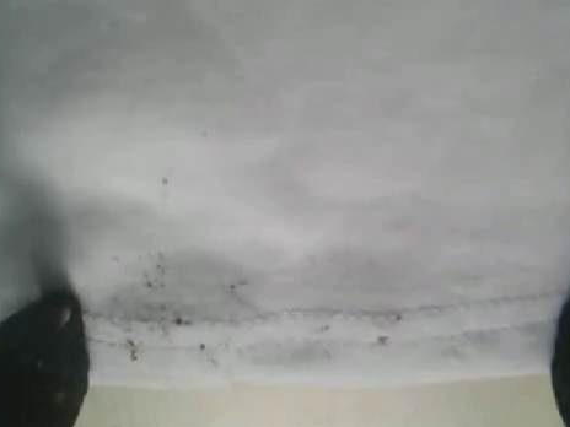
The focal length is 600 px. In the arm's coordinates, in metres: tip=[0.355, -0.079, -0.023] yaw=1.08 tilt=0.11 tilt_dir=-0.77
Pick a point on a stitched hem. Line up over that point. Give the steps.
Stitched hem: pixel (323, 330)
Going straight down, the gripper lands at: (318, 332)
Gap right in the picture ≈ 0.001 m
Gap up in the picture ≈ 0.003 m
Picture right, in the arm's axes = (cos(yaw), sin(yaw)) = (cos(1.08), sin(1.08)) = (0.471, 0.882)
Picture up, in the arm's axes = (-sin(yaw), cos(yaw)) = (-0.882, 0.471)
Move = gap right × picture right + gap up × picture up = 0.001 × (0.471, 0.882) + 0.003 × (-0.882, 0.471) = (-0.002, 0.002) m
Goal = tip + move = (0.355, -0.079) + (-0.002, 0.002) = (0.353, -0.077) m
Length of the move = √((-0.002)² + 0.002²) = 0.003 m
Lined up already (within 0.02 m)? 0.003 < 0.02, so yes
